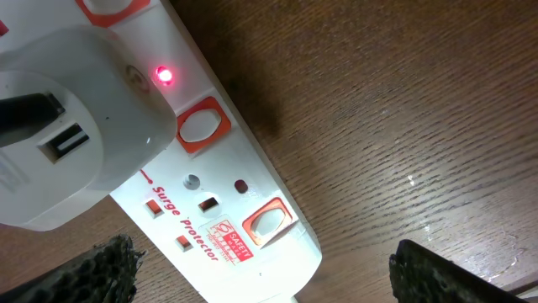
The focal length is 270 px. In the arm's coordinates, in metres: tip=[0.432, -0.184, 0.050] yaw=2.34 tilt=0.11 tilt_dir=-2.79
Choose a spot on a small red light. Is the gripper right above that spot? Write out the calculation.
Small red light: at (164, 76)
Going straight down, the gripper lands at: (263, 204)
Gap right in the image ≈ -0.038 m
Gap up in the image ≈ 0.057 m
Image right, in the arm's axes = (cos(yaw), sin(yaw)) = (cos(2.34), sin(2.34)) = (-0.696, 0.718)
Image up, in the arm's axes = (-sin(yaw), cos(yaw)) = (-0.718, -0.696)
Move = gap right × image right + gap up × image up = -0.038 × (-0.696, 0.718) + 0.057 × (-0.718, -0.696) = (-0.014, -0.067) m
Target = tip + move = (0.432, -0.184) + (-0.014, -0.067) = (0.418, -0.251) m
Distance to move = √((-0.014)² + (-0.067)²) = 0.068 m
Lined up (within 0.02 m)? 0.068 ≥ 0.02, so no
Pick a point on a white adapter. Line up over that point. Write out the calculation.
White adapter: at (68, 144)
Going straight down, the gripper lands at: (263, 204)
Gap right in the image ≈ -0.056 m
Gap up in the image ≈ 0.042 m
Image right, in the arm's axes = (cos(yaw), sin(yaw)) = (cos(2.34), sin(2.34)) = (-0.696, 0.718)
Image up, in the arm's axes = (-sin(yaw), cos(yaw)) = (-0.718, -0.696)
Move = gap right × image right + gap up × image up = -0.056 × (-0.696, 0.718) + 0.042 × (-0.718, -0.696) = (0.009, -0.069) m
Target = tip + move = (0.432, -0.184) + (0.009, -0.069) = (0.441, -0.253) m
Distance to move = √(0.009² + (-0.069)²) = 0.070 m
Lined up before the move (within 0.02 m)? 0.070 ≥ 0.02, so no
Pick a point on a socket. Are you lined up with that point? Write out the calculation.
Socket: at (218, 202)
Going straight down, the gripper lands at: (263, 204)
Gap right in the image ≈ -0.021 m
Gap up in the image ≈ 0.003 m
Image right, in the arm's axes = (cos(yaw), sin(yaw)) = (cos(2.34), sin(2.34)) = (-0.696, 0.718)
Image up, in the arm's axes = (-sin(yaw), cos(yaw)) = (-0.718, -0.696)
Move = gap right × image right + gap up × image up = -0.021 × (-0.696, 0.718) + 0.003 × (-0.718, -0.696) = (0.012, -0.017) m
Target = tip + move = (0.432, -0.184) + (0.012, -0.017) = (0.444, -0.201) m
Distance to move = √(0.012² + (-0.017)²) = 0.021 m
Lined up (within 0.02 m)? 0.021 ≥ 0.02, so no
